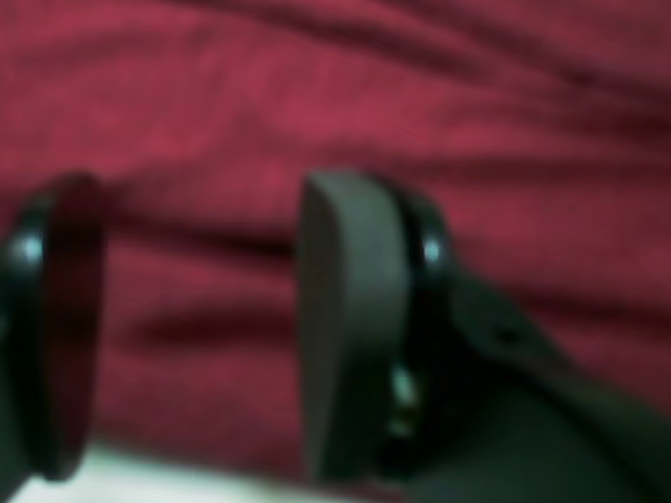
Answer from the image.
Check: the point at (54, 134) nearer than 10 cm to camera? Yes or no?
no
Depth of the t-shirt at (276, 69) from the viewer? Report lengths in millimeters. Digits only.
218
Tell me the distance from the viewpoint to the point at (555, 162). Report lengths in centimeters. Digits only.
23.2
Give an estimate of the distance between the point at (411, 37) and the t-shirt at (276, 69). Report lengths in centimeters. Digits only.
4.4
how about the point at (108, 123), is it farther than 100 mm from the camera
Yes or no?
yes
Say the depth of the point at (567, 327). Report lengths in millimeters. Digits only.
215
